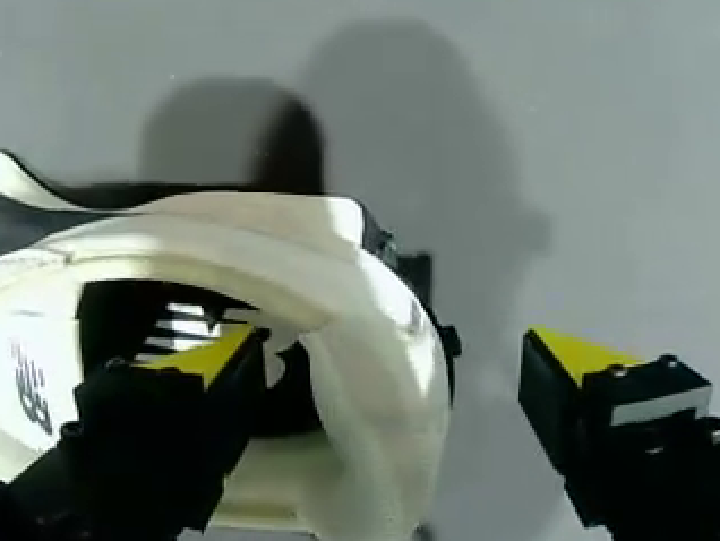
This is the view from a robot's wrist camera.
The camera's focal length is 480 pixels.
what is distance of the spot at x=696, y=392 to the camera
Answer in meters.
The camera is 0.07 m from the spot at x=696, y=392.
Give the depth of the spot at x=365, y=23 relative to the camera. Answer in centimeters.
Maybe 17 cm.
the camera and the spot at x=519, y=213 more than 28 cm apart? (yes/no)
no
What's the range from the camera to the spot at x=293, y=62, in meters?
The camera is 0.17 m from the spot at x=293, y=62.
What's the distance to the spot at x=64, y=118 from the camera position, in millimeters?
Depth: 164 mm.
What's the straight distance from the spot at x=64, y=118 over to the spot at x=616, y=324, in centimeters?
About 27 cm apart.
